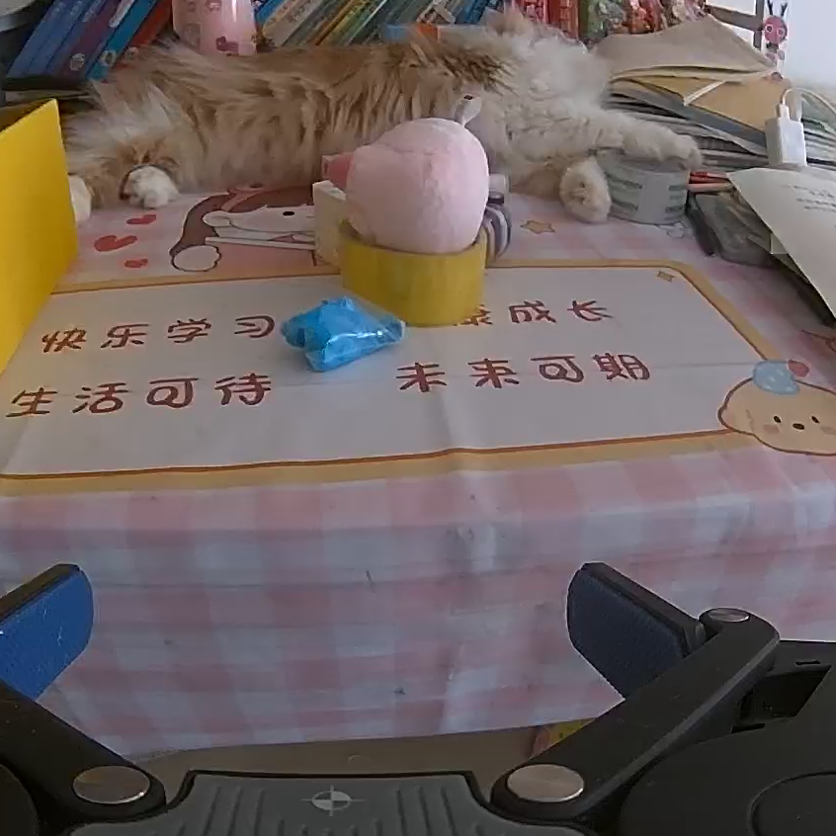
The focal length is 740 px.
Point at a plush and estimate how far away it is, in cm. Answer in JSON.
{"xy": [416, 185], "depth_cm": 36.0}
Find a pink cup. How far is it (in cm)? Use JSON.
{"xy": [213, 16], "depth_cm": 69.5}
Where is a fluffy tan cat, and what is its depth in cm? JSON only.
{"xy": [181, 123], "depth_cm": 59.3}
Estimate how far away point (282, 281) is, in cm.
46.1
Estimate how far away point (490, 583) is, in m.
0.294
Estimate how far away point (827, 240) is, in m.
0.403
